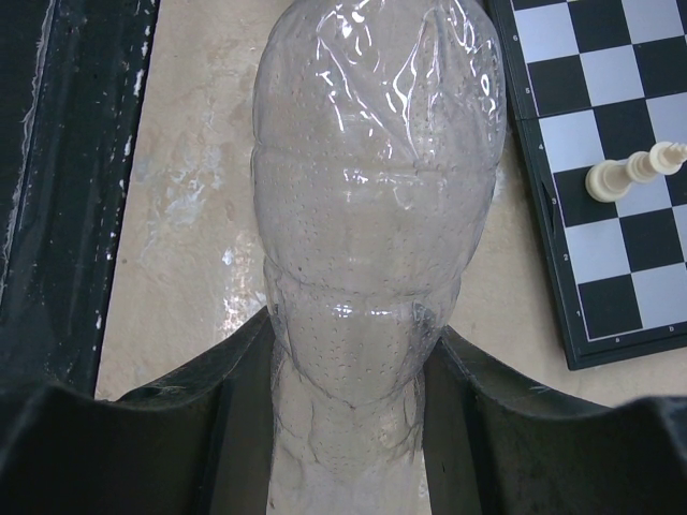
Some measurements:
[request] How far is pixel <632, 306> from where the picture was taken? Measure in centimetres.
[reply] 25.8cm
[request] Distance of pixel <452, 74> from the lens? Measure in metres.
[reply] 0.078m
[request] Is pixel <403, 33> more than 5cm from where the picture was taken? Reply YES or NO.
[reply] YES
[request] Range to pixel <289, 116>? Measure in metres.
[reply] 0.081m
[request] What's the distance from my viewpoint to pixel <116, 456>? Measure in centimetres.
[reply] 4.8cm
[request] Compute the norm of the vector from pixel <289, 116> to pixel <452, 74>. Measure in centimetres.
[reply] 3.2cm
